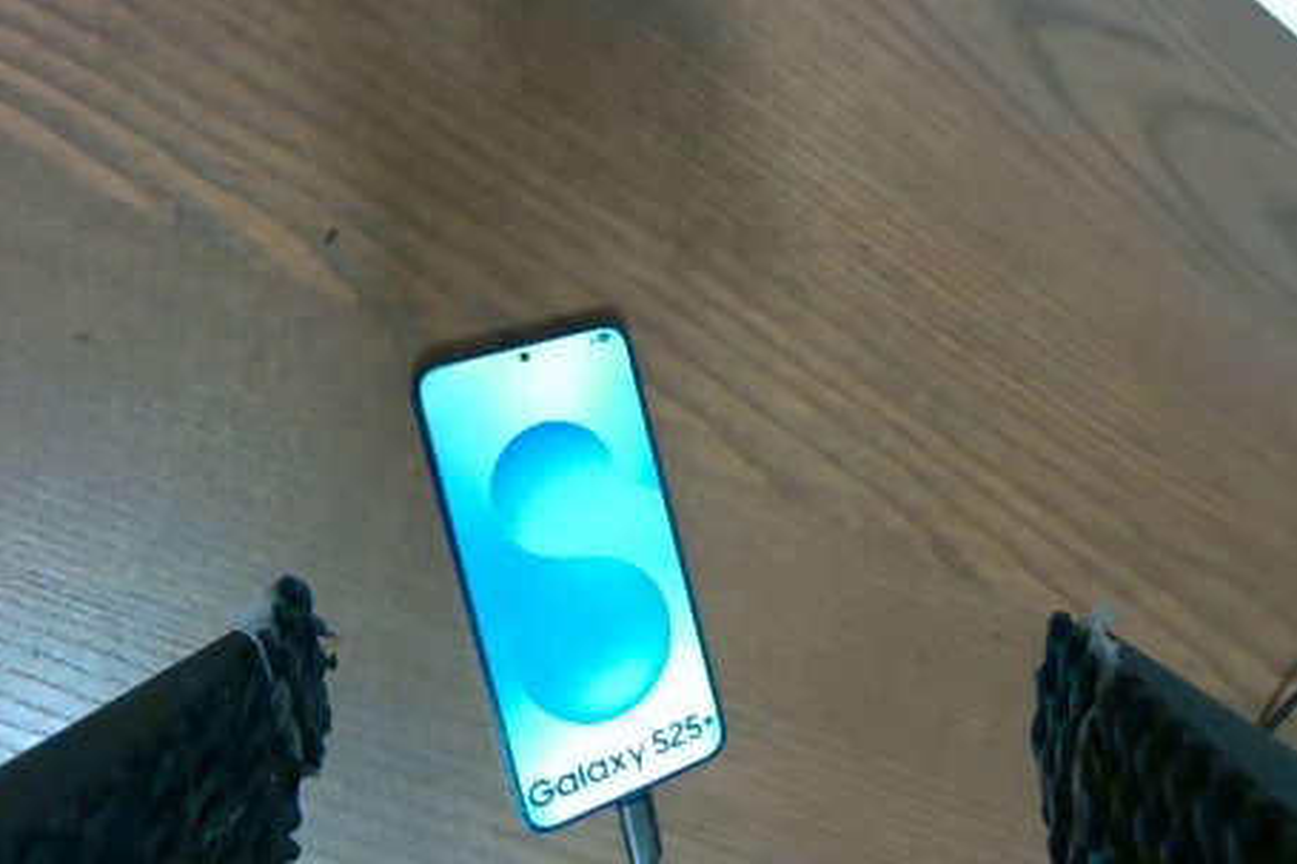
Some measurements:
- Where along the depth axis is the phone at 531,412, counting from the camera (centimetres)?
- 30.3 cm.
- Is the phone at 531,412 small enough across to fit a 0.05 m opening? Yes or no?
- No.
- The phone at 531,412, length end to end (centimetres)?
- 15.8 cm.
